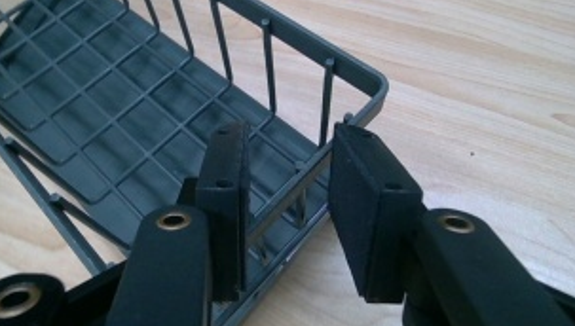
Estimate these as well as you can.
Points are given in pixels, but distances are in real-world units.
Operator: Find the distance between point (188, 108) and point (148, 294).
Robot: 17.2 centimetres
Operator: Out of point (148, 294) and point (126, 107), which one is the farther away?
Robot: point (126, 107)
Operator: Which sits closer to the camera, point (361, 222) or point (245, 72), in this frame?
Robot: point (361, 222)
Operator: Could you work out the distance between point (361, 222) and point (245, 72)?
Robot: 18.5 centimetres
Operator: I'd like the distance from the camera to point (188, 108).
Robot: 21.6 centimetres
Operator: Along the viewing direction, how far away is point (308, 313)?
Robot: 18.8 centimetres
